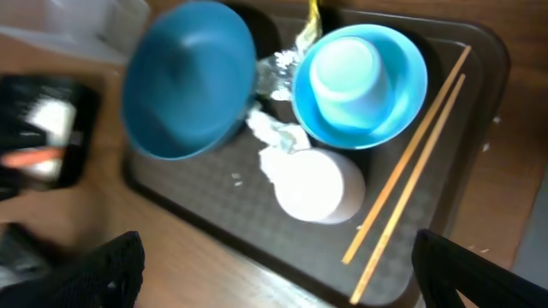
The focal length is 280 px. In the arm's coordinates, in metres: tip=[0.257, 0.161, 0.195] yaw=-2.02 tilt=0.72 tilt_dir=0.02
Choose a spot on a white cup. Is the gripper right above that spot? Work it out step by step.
White cup: pixel (320, 191)
Where the gripper would land: (346, 224)
Error right in the image: about -0.009 m
Error up in the image: about 0.029 m
Image right, in the arm's axes = (cos(yaw), sin(yaw)) = (cos(-2.02), sin(-2.02)) = (-0.434, -0.901)
Image up, in the arm's axes = (-sin(yaw), cos(yaw)) = (0.901, -0.434)
Move = error right * image right + error up * image up = -0.009 * (-0.434, -0.901) + 0.029 * (0.901, -0.434) = (0.030, -0.004) m
Target = tip + move = (0.257, 0.161) + (0.030, -0.004) = (0.287, 0.157) m
Distance to move = sqrt(0.030^2 + (-0.004)^2) = 0.030 m
Lined up (within 0.02 m)? 0.030 >= 0.02, so no
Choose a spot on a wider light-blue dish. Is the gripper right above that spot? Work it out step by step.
Wider light-blue dish: pixel (189, 84)
Where the gripper would land: (346, 224)
Error right in the image: about -0.204 m
Error up in the image: about 0.186 m
Image right, in the arm's axes = (cos(yaw), sin(yaw)) = (cos(-2.02), sin(-2.02)) = (-0.434, -0.901)
Image up, in the arm's axes = (-sin(yaw), cos(yaw)) = (0.901, -0.434)
Move = error right * image right + error up * image up = -0.204 * (-0.434, -0.901) + 0.186 * (0.901, -0.434) = (0.256, 0.103) m
Target = tip + move = (0.257, 0.161) + (0.256, 0.103) = (0.513, 0.264) m
Distance to move = sqrt(0.256^2 + 0.103^2) = 0.276 m
Lined up (within 0.02 m)? 0.276 >= 0.02, so no
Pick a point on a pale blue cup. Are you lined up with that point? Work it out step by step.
Pale blue cup: pixel (348, 78)
Where the gripper would land: (346, 224)
Error right in the image: about 0.018 m
Error up in the image: about 0.114 m
Image right, in the arm's axes = (cos(yaw), sin(yaw)) = (cos(-2.02), sin(-2.02)) = (-0.434, -0.901)
Image up, in the arm's axes = (-sin(yaw), cos(yaw)) = (0.901, -0.434)
Move = error right * image right + error up * image up = 0.018 * (-0.434, -0.901) + 0.114 * (0.901, -0.434) = (0.095, -0.066) m
Target = tip + move = (0.257, 0.161) + (0.095, -0.066) = (0.352, 0.095) m
Distance to move = sqrt(0.095^2 + (-0.066)^2) = 0.116 m
Lined up (within 0.02 m)? 0.116 >= 0.02, so no
